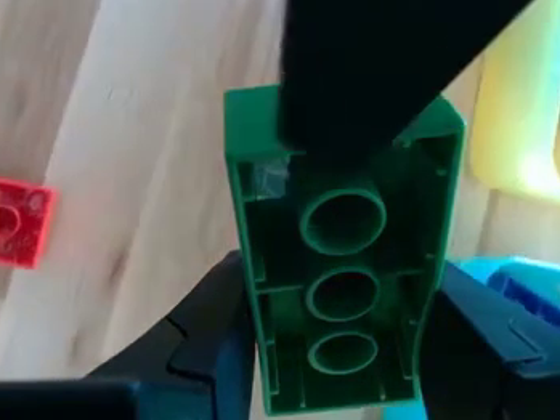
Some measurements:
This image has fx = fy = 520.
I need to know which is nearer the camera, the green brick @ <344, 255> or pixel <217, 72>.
The green brick @ <344, 255>
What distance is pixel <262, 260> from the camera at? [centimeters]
8.5 cm
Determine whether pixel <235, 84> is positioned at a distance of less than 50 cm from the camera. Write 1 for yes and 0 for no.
1
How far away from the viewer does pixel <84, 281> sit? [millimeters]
231 mm
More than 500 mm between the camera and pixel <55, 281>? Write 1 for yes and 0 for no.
0
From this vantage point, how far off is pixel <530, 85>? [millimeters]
249 mm
